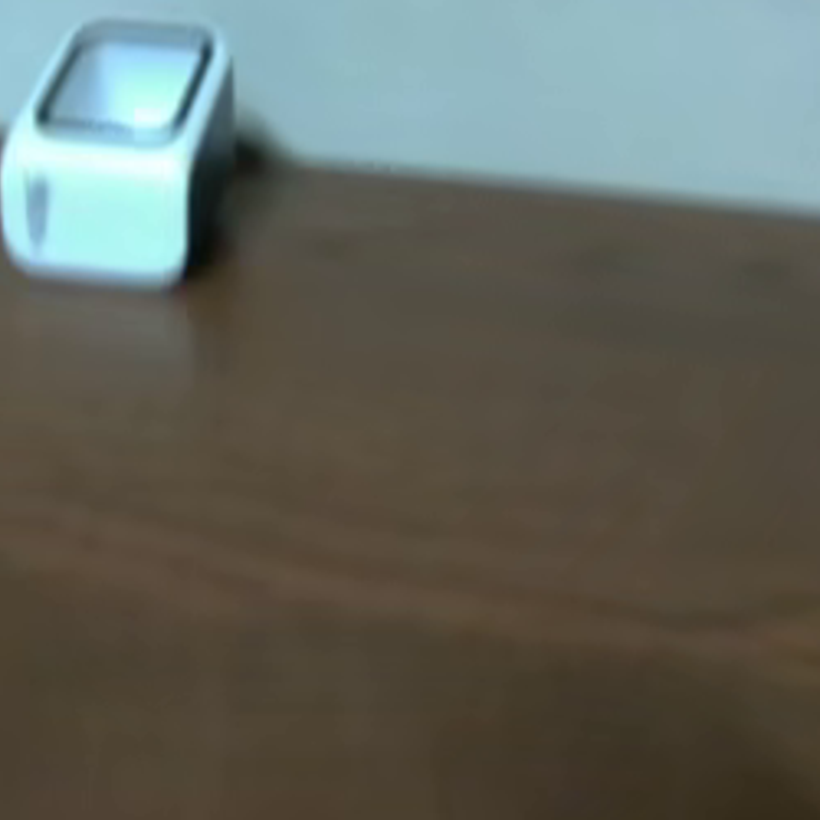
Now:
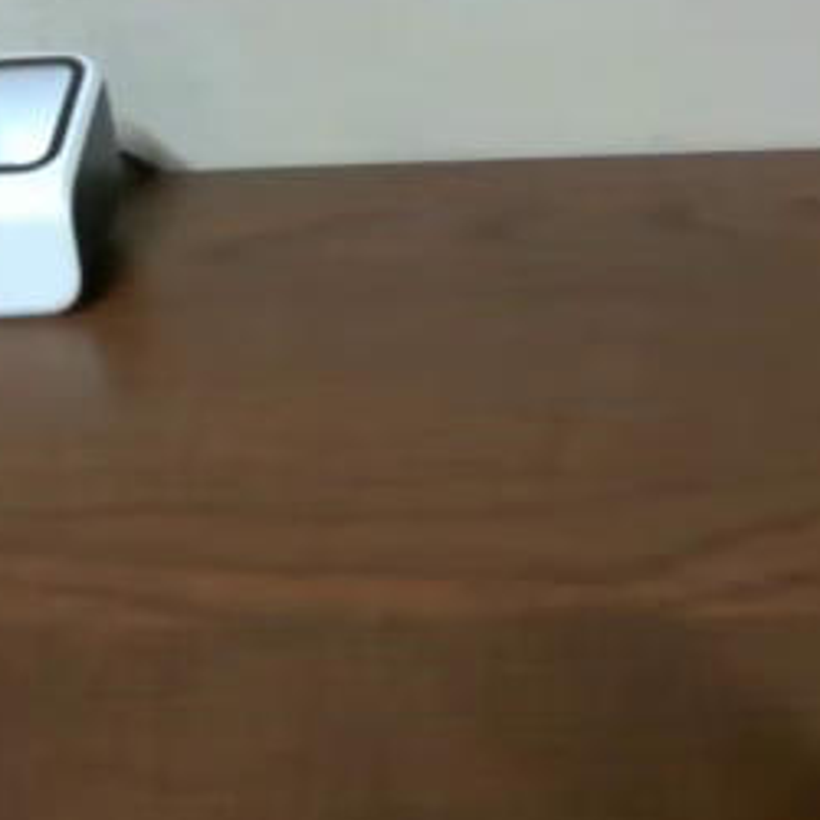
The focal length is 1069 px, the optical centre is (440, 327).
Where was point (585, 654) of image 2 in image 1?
[651, 701]
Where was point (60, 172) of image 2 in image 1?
[182, 144]
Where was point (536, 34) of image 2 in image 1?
[657, 73]
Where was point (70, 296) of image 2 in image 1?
[175, 273]
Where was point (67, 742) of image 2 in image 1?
[137, 711]
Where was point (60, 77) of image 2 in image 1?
[192, 48]
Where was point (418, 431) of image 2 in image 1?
[501, 453]
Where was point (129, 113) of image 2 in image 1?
[248, 95]
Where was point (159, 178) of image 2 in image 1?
[264, 168]
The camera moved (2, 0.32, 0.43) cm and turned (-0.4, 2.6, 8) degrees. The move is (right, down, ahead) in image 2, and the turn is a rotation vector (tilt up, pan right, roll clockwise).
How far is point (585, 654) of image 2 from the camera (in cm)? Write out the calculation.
Same point in image 1: (651, 701)
Lens distortion: small
Without the rotation = (651, 701) rotated by (0.4, -2.6, -8) degrees = (649, 660)
Disparity in x = 649 - 585 = 64 px
Pixels from centre = 649 - 440 = 209 px
Depth = (focal length * move right - pixels from centre * move ahead) / disparity = (1069 * 2 - 209 * 0.43) / 64 = (2138 - 89.87) / 64 = 2048.13 / 64 = 32.0 cm
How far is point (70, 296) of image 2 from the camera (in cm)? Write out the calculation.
Same point in image 1: (175, 273)
Lens distortion: small
Without the rotation = (175, 273) rotated by (0.4, -2.6, -8) degrees = (117, 306)
Disparity in x = 117 - 70 = 47 px
Pixels from centre = 117 - 440 = -323 px
Depth = (focal length * move right - pixels from centre * move ahead) / disparity = (1069 * 2 - (-323) * 0.43) / 47 = (2138 - (-138.89)) / 47 = 2276.89 / 47 = 48.4 cm
